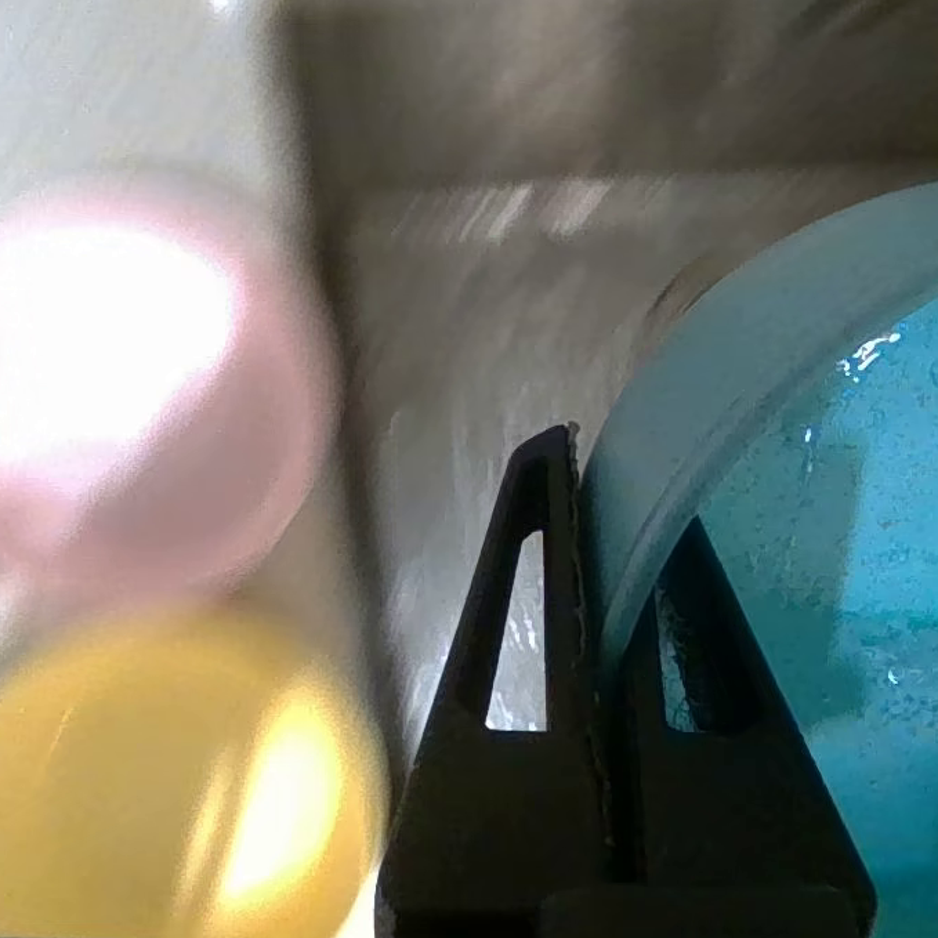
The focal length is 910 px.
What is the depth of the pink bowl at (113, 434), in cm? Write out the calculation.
Physical span ≈ 15.4 cm
Opposite edges: (113, 184), (113, 604)
Apparent span = 604 − 184 = 420 px
Depth = focal length × physical span ÷ apparent span = 910 × 15.4 ÷ 420 = 33.4 cm
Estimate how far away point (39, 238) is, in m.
0.32
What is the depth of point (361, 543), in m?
0.34
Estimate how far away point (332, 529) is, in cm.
33.4
